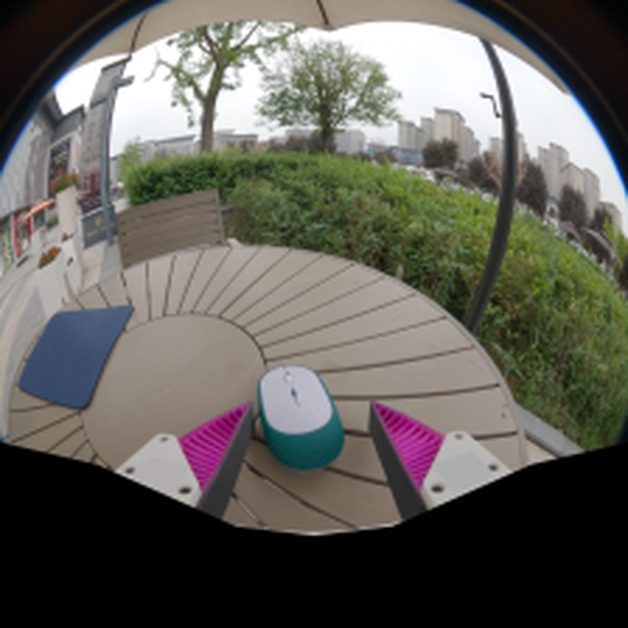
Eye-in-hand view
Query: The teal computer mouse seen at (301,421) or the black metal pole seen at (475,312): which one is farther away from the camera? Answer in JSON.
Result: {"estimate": "black metal pole"}
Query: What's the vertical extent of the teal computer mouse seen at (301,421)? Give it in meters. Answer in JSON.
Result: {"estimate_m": 0.030}
